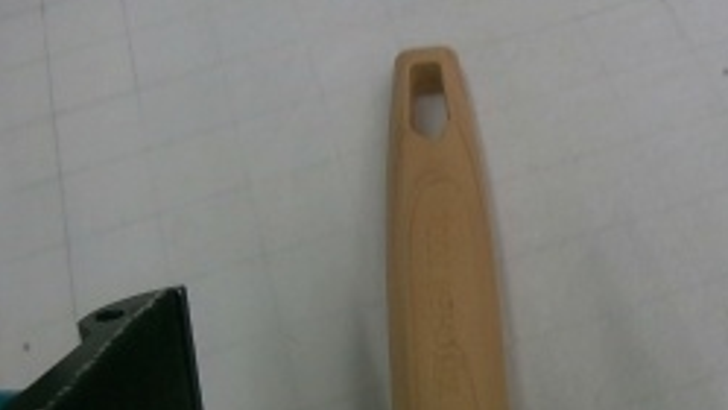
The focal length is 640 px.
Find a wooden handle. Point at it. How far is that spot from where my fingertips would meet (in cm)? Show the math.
Where the fingertips would meet: at (479, 320), depth: about 11.2 cm
Wooden handle: at (448, 379), depth: about 12.0 cm
Ahead = object depth - fingertip depth = 12.0 - 11.2 = 0.8 cm
Right of the fingertips: about -0.5 cm
Down from the fingertips: about 1.2 cm
Total distance = sqrt(ahead^2 + right^2 + down^2) = sqrt(0.8^2 + (-0.5)^2 + 1.2^2) = 1.5 cm
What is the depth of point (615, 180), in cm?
15.2
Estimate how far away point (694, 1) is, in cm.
16.6
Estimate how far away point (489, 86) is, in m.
0.163
